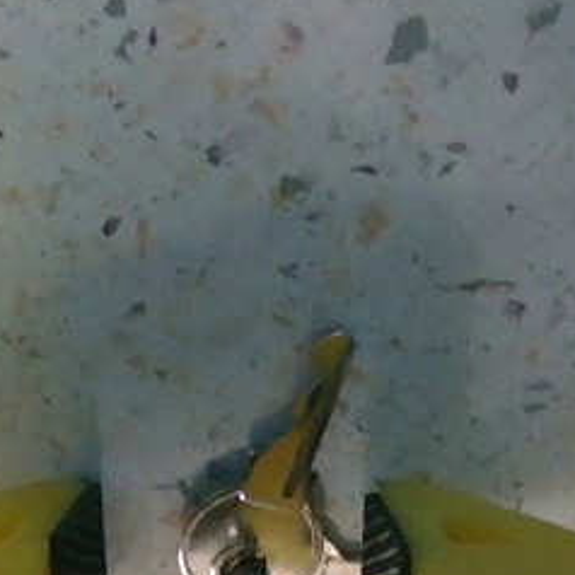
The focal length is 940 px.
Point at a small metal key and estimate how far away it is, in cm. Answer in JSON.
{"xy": [259, 554], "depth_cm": 9.2}
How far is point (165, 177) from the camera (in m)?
0.08
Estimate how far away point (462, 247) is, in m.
0.09
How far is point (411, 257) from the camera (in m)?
0.09
